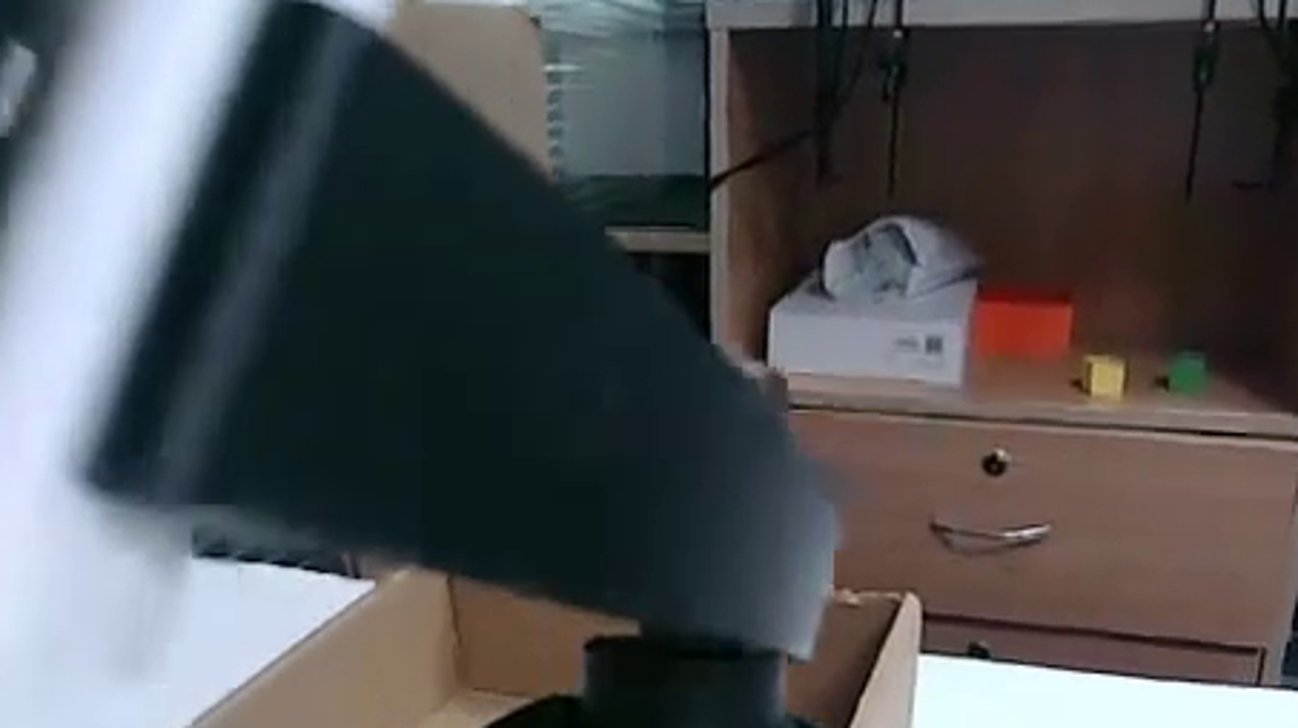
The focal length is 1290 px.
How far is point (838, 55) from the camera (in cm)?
104.5
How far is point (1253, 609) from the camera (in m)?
1.126
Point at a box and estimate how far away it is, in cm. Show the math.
Location: (904, 336)
Endpoints: (769, 330), (966, 334)
Apparent size = sqrt((966 - 769)**2 + (334 - 330)**2) = 197 px
Actual size ~ 18.3 cm
Distance from the camera = focal length * actual size / apparent size = 1290 * 18.3 / 197 = 119.8 cm
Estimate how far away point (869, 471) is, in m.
1.172
